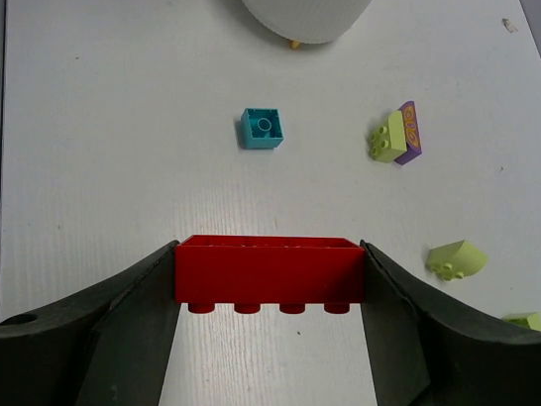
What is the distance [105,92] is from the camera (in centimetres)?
33.9

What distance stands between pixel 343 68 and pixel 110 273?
324 mm

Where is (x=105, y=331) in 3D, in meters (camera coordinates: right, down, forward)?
(-0.035, 0.027, 0.083)

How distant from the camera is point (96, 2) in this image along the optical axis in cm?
36.3

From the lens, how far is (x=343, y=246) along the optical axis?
5.77 inches

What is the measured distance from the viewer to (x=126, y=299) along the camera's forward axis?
94mm

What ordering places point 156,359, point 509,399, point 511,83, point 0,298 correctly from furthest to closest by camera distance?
point 511,83
point 0,298
point 156,359
point 509,399

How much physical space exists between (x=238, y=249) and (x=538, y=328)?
1.300ft

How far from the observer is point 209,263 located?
0.424ft

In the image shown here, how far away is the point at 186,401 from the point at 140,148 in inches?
8.08

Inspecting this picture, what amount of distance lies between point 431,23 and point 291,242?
0.502 m

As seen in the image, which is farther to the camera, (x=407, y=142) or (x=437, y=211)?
(x=437, y=211)

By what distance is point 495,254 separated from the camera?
17.08 inches

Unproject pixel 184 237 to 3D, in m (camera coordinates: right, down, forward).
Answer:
(-0.070, 0.028, 0.324)

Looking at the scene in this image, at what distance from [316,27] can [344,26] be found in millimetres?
34

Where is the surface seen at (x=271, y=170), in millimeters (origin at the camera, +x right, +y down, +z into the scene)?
(2, -30, 370)

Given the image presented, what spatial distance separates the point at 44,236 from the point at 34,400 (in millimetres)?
262

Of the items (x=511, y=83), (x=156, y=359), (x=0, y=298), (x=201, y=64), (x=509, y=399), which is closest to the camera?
(x=509, y=399)

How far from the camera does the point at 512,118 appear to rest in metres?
0.519

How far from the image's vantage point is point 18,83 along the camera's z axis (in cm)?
31.8

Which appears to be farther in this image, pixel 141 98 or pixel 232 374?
pixel 141 98

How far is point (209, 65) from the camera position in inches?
15.05

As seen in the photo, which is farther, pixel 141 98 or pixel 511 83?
pixel 511 83
